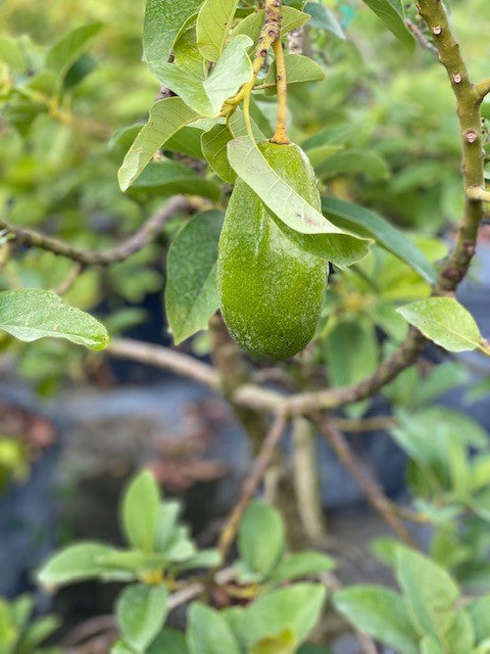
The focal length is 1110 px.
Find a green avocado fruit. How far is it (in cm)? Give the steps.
Position in the image: (271, 267)
Endpoints: (268, 355), (273, 144)
Size in pixels = sqrt((273 - 268)^2 + (355 - 144)^2) = 211 px
Physical size ≈ 13.0 cm
Depth = focal length * physical size / size in pixels = 1110 * 13.0 / 211 = 68.4 cm
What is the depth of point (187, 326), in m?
0.86
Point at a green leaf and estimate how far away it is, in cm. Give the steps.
Position in the image: (293, 205)
Endpoints: (228, 145), (353, 261)
Size in pixels = sqrt((353 - 228)^2 + (261 - 145)^2) = 171 px
Physical size ≈ 10.0 cm
Depth = focal length * physical size / size in pixels = 1110 * 10.0 / 171 = 64.9 cm
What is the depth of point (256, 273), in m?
0.68
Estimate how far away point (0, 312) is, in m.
0.75
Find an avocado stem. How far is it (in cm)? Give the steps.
Position in the image: (281, 95)
Endpoints: (280, 35), (282, 144)
Size in pixels = sqrt((282 - 280)^2 + (144 - 35)^2) = 109 px
Physical size ≈ 6.6 cm
Depth = focal length * physical size / size in pixels = 1110 * 6.6 / 109 = 67.2 cm
